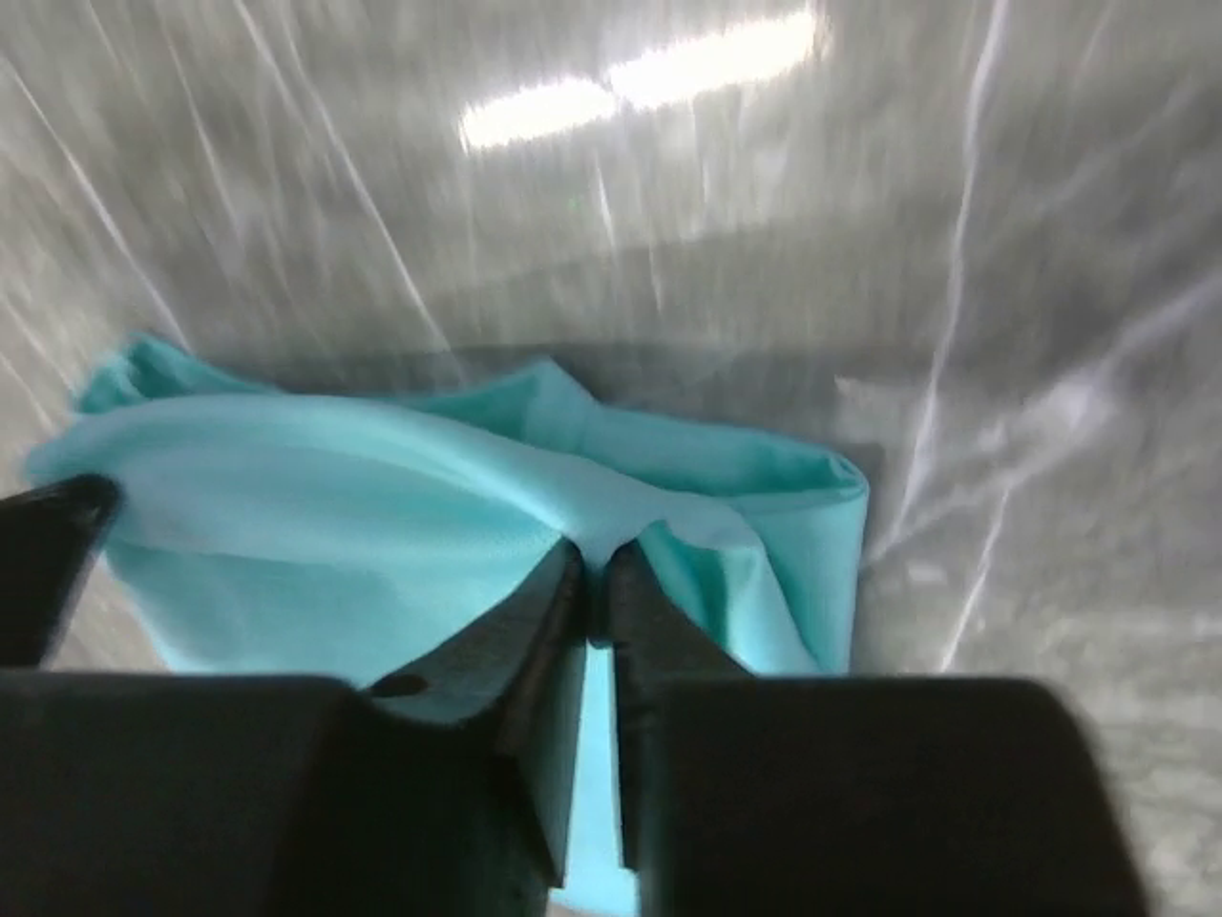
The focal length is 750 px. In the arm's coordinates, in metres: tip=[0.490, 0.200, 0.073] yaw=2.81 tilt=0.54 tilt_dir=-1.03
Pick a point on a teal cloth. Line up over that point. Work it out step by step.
Teal cloth: at (260, 577)
Going straight down, the gripper lands at: (690, 436)
Gap right in the picture ≈ -0.143 m
Gap up in the picture ≈ -0.074 m
Picture right, in the arm's axes = (cos(yaw), sin(yaw)) = (cos(2.81), sin(2.81)) = (-0.946, 0.326)
Picture up, in the arm's axes = (-sin(yaw), cos(yaw)) = (-0.326, -0.946)
Move = gap right * picture right + gap up * picture up = -0.143 * (-0.946, 0.326) + (-0.074) * (-0.326, -0.946) = (0.159, 0.023) m
New position = tip + move = (0.490, 0.200) + (0.159, 0.023) = (0.649, 0.223) m
Length of the move = sqrt(0.159^2 + 0.023^2) = 0.161 m
Lined up already (within 0.02 m)? 0.161 >= 0.02, so no
